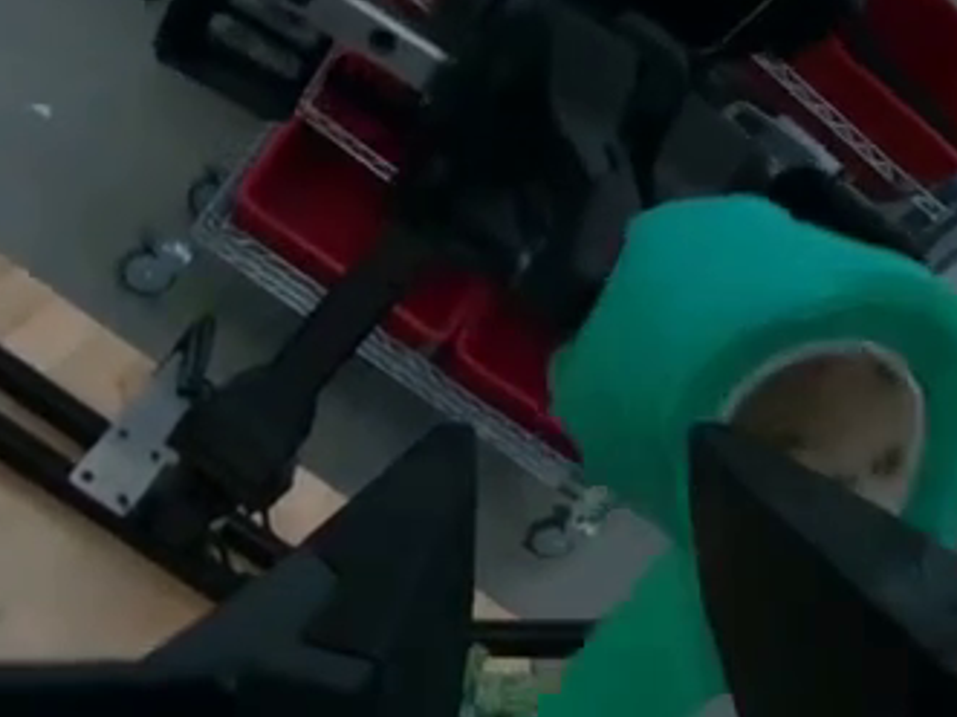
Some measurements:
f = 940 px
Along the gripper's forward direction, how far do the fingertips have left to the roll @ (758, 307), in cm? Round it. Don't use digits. Two centimetres.
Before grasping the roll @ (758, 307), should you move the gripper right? Yes.
